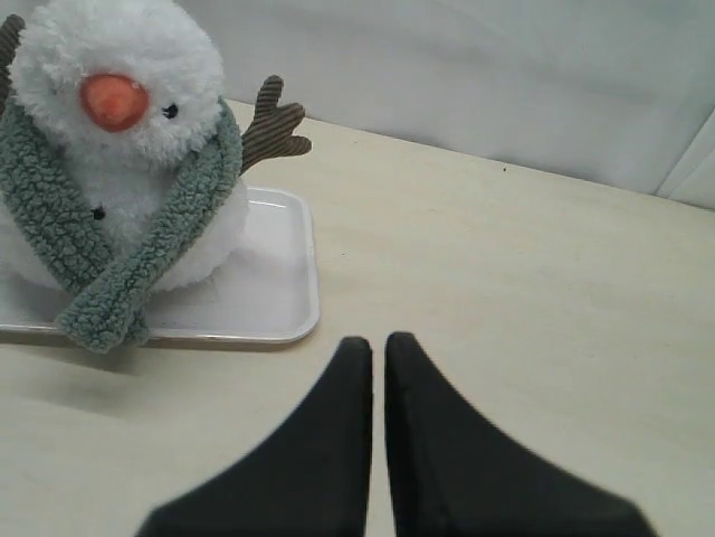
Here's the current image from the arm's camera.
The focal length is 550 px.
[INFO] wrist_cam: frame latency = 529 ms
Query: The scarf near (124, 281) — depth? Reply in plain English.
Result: Roughly 28.7 centimeters from the viewpoint.
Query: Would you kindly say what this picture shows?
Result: It shows a plush snowman with an orange nose and a green scarf, sitting on a pale tray on a light wooden surface.
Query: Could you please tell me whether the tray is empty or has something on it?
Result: The tray has a plush snowman sitting on it.
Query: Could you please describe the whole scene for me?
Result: A fluffy white toy snowman wearing a grey-green scarf sits on a pale tray at the left of a light wooden surface. The rest of the surface is mostly bare, with a whitish wall or panel behind it. Two dark gripper fingers reach in from the bottom of the view.
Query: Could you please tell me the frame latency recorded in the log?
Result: 529 ms
